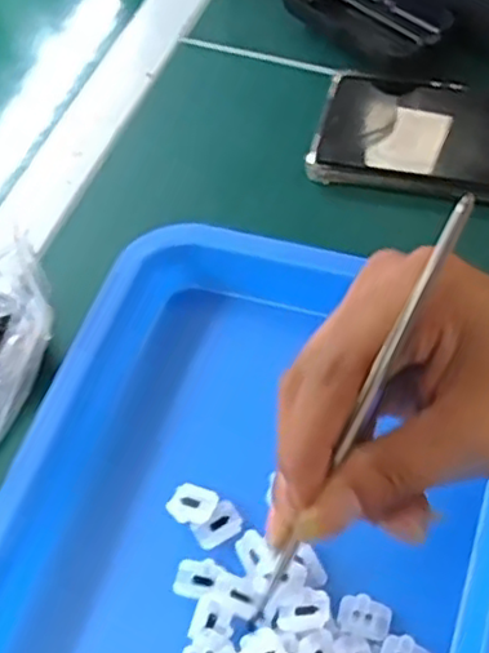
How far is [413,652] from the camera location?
307mm

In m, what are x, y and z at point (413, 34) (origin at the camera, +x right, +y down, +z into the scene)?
(0.106, -0.181, 0.498)

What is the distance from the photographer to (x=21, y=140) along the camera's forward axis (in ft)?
4.475

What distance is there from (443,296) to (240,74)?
0.359m

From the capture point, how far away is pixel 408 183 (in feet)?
1.432

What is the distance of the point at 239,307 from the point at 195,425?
70mm

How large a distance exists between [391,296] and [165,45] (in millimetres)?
392

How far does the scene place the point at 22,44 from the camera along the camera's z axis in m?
1.115

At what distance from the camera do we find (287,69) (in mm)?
510

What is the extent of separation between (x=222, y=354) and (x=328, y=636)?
16.8cm

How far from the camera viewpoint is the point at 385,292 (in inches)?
8.58

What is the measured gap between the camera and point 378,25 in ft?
1.690

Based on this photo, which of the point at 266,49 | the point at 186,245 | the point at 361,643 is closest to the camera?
the point at 361,643

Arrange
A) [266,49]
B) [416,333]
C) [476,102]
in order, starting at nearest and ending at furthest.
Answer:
[416,333]
[476,102]
[266,49]

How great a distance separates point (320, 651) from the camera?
1.001 ft

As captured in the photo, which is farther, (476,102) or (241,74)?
(241,74)

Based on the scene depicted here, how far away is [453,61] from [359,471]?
36.6 centimetres

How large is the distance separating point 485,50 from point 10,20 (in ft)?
2.560

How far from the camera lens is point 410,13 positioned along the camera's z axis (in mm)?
497

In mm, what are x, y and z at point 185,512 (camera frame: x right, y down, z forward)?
(-27, 84, 352)

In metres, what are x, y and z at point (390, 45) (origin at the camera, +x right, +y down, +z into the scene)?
(0.094, -0.178, 0.510)

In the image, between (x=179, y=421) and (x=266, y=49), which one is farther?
(x=266, y=49)

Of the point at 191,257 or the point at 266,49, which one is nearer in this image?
the point at 191,257
